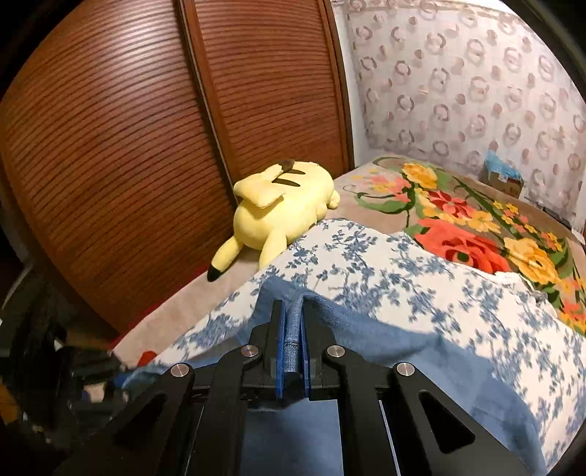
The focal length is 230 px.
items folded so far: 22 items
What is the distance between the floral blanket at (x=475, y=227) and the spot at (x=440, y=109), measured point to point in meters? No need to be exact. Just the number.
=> 1.19
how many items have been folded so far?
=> 22 items have been folded so far.
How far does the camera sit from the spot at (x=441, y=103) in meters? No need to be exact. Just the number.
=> 1.17
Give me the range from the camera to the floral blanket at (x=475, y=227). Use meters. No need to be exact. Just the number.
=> 0.68
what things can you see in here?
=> there's a yellow plush toy, a crumpled blue cloth, floral bedding, a small box, a patterned curtain and brown wood-look panels.
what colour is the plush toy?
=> mostly yellow
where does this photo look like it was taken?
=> it looks like a bedroom, with the camera looking over a bed.
